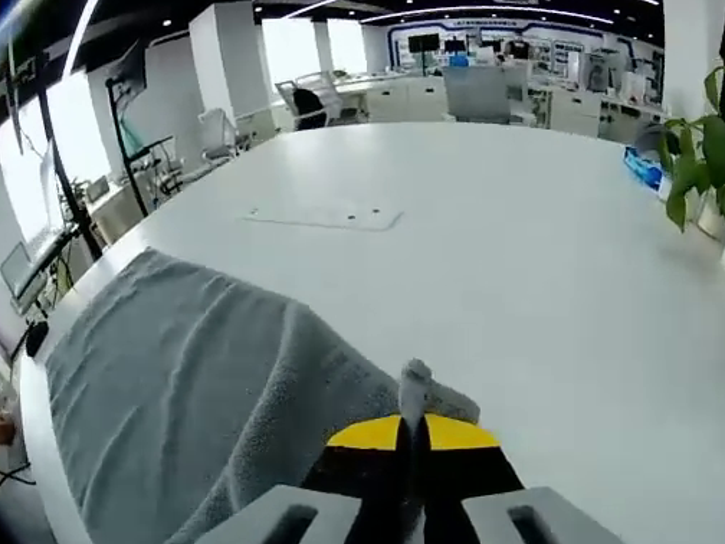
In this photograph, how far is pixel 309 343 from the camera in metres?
0.241

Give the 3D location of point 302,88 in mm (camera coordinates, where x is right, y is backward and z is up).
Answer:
(-569, -2278, 1582)

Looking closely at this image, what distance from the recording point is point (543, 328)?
20.7cm

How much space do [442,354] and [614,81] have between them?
11.604ft

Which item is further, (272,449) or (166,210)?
(166,210)

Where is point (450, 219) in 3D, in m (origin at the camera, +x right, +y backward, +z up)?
(0.107, -0.357, 0.065)

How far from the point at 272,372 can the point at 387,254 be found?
6.72 inches

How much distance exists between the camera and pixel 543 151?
51.7cm

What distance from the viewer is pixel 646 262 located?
0.229 meters

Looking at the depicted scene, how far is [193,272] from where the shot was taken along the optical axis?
37.3 cm

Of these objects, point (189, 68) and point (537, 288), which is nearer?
point (537, 288)

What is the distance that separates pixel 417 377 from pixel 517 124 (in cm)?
226.5

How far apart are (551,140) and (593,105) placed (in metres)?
1.844

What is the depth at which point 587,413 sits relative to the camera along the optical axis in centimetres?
14.5

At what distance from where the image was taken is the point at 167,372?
24.4cm

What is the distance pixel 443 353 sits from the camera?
0.702 feet

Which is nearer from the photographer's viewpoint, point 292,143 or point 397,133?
point 397,133

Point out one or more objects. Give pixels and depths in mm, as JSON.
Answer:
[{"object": "flat panel", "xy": [321, 216], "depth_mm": 424}, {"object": "grey towel", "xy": [189, 393], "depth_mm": 221}, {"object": "white table", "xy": [505, 248], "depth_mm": 294}]
